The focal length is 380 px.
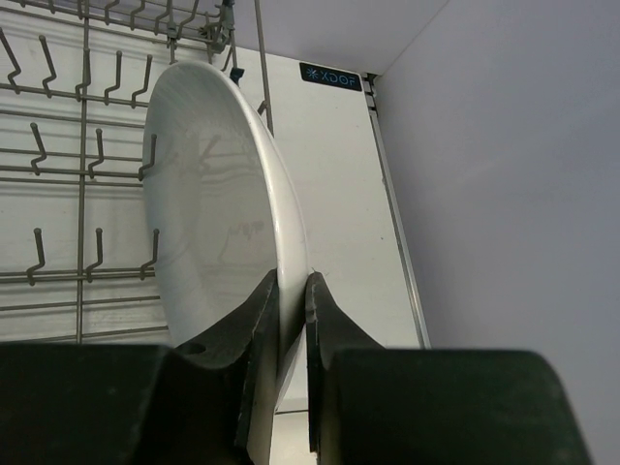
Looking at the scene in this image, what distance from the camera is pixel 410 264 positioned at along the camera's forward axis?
57.8 cm

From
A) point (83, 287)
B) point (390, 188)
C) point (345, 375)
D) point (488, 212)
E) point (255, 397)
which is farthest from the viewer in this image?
point (390, 188)

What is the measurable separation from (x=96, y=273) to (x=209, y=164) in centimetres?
22.3

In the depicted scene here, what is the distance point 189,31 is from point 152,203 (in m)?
0.320

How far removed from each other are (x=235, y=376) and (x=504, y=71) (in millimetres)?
517

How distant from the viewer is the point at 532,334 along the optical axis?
0.433 meters

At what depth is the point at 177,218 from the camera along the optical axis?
25.4cm

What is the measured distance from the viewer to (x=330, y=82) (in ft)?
1.944

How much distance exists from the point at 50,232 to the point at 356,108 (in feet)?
1.467

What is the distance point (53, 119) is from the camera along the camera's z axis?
38.6cm

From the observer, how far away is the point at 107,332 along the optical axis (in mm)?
354

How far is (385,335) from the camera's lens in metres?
0.503

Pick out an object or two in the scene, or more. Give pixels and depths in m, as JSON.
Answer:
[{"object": "dish rack", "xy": [86, 165], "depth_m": 0.388}, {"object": "white oval plate", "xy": [217, 193], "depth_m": 0.211}]

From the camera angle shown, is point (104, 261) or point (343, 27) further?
point (343, 27)

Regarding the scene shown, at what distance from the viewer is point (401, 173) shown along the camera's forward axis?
0.615 meters

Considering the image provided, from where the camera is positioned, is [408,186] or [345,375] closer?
[345,375]

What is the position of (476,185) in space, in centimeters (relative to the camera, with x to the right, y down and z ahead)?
(21.6, -6.9, 49.3)

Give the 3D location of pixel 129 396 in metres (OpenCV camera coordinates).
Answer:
(-0.015, 0.013, 0.031)
